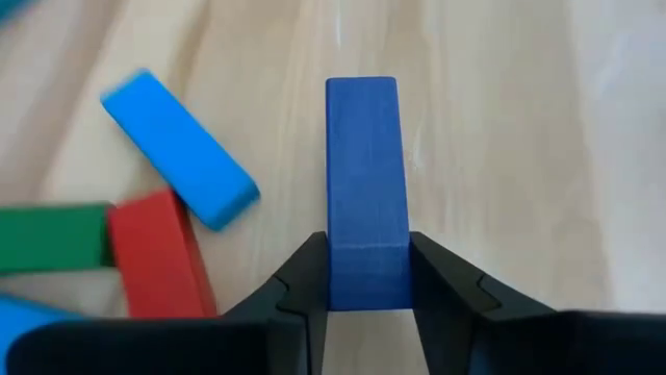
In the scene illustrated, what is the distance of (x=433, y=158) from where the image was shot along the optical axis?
0.148 metres

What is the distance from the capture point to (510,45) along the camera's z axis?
0.170 metres

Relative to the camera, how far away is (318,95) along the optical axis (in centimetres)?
15.9

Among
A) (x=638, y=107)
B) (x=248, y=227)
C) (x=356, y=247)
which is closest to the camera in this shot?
(x=356, y=247)

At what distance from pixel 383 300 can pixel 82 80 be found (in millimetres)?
172

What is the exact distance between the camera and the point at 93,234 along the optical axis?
12.1 cm

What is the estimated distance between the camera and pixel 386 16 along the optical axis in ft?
0.579

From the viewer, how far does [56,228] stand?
0.399 ft

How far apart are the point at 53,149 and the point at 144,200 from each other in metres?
0.062

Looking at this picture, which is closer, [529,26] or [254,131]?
[254,131]

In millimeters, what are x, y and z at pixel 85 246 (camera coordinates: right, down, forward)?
(-89, 20, 120)

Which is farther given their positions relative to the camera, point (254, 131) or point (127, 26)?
point (127, 26)

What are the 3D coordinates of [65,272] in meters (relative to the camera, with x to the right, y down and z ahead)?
(-0.104, 0.032, 0.129)

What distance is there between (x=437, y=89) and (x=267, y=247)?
0.107 meters

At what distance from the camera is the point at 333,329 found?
124 mm

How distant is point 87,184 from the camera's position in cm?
14.2

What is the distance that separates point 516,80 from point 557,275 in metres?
0.092

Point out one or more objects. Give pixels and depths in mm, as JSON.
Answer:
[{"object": "dark blue block", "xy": [362, 188], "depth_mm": 102}]
